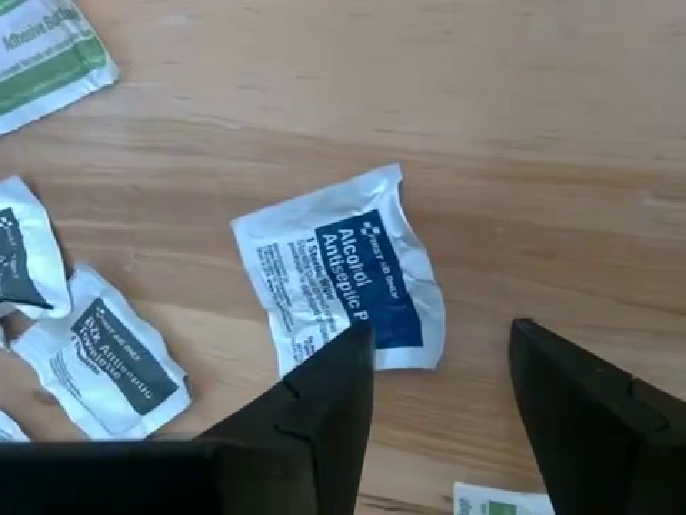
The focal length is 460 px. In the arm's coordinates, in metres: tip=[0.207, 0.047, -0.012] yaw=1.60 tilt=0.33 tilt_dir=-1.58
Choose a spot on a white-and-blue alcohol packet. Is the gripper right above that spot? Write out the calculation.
White-and-blue alcohol packet: at (346, 279)
Going straight down, the gripper lands at: (449, 337)
Gap right in the image ~ -0.025 m
Gap up in the image ~ 0.012 m
Image right, in the arm's axes = (cos(yaw), sin(yaw)) = (cos(1.60), sin(1.60)) = (-0.029, 1.000)
Image up, in the arm's axes = (-sin(yaw), cos(yaw)) = (-1.000, -0.029)
Move = gap right * image right + gap up * image up = -0.025 * (-0.029, 1.000) + 0.012 * (-1.000, -0.029) = (-0.011, -0.025) m
Target = tip + move = (0.207, 0.047) + (-0.011, -0.025) = (0.196, 0.022) m
Length of the move = sqrt((-0.011)**2 + (-0.025)**2) = 0.027 m
Lined up (within 0.02 m)? 0.027 >= 0.02, so no
